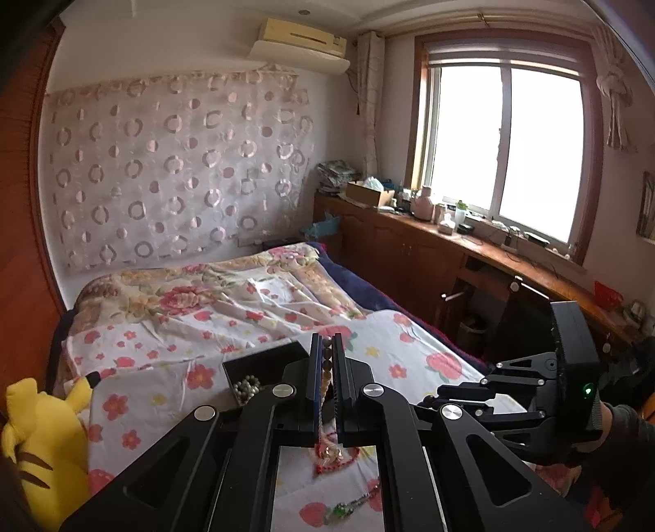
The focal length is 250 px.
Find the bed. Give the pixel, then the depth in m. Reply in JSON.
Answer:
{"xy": [253, 312], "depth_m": 0.925}

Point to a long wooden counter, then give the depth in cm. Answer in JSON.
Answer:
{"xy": [470, 249], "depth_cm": 121.1}

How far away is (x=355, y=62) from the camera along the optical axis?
173.7cm

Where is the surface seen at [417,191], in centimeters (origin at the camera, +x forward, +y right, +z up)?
(184.6, 72.6, 70.0)

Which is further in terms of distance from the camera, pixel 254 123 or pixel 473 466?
pixel 254 123

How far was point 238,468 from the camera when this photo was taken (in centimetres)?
4.5

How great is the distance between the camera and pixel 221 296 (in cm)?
99.9

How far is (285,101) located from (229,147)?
628 millimetres

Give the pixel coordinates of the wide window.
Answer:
[505,151]

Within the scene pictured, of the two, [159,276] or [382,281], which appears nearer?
[159,276]

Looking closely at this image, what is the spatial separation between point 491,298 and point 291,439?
174.5 cm

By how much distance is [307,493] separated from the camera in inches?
8.55

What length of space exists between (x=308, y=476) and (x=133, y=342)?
808 millimetres

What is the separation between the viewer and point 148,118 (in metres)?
1.183

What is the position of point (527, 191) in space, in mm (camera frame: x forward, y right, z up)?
(1211, 1337, 580)

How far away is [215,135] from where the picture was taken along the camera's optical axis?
1556mm

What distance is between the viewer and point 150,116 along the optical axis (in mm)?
1185

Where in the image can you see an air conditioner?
(300, 43)

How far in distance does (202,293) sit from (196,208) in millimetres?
1031

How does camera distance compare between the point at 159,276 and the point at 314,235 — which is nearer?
the point at 159,276

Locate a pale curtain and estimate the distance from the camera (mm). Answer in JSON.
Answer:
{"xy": [172, 163], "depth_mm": 1464}

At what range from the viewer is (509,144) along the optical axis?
118.6 cm
